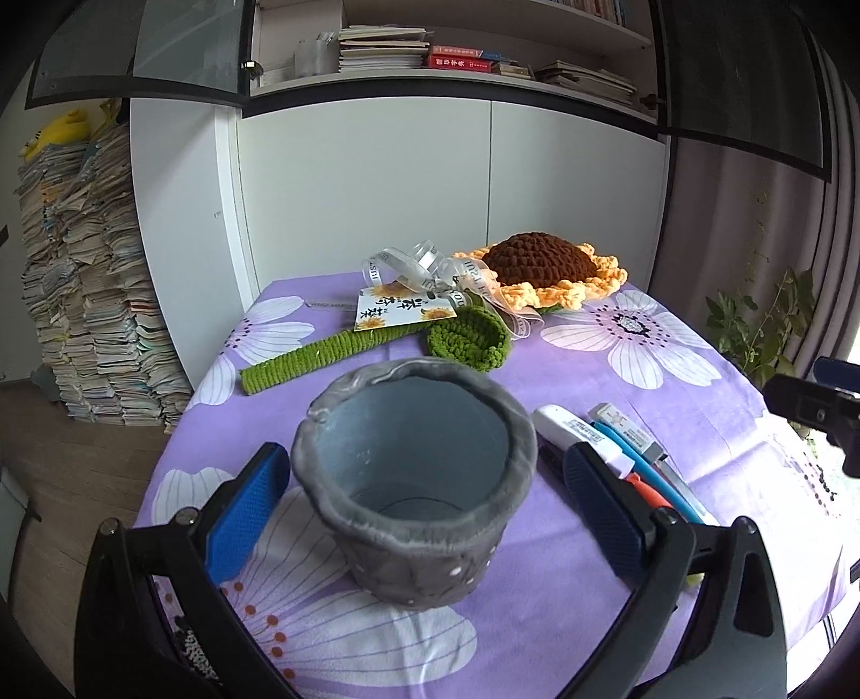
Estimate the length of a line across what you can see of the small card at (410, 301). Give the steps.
True size ≈ 8.4 cm
Edge pixels: (357, 309), (441, 297)
Size in the image = √((441 - 357)² + (309 - 297)²) = 85 px
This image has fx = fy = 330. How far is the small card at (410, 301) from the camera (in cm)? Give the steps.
Depth = focal length · true size / size in the image = 330 · 8.4 / 85 = 32.6 cm
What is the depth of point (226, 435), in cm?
20.9
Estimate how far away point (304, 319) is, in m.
0.363
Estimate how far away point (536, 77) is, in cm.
65.2
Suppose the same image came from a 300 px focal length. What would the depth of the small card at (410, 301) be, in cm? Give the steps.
Depth = focal length · true size / size in the image = 300 · 8.4 / 85 = 29.6 cm
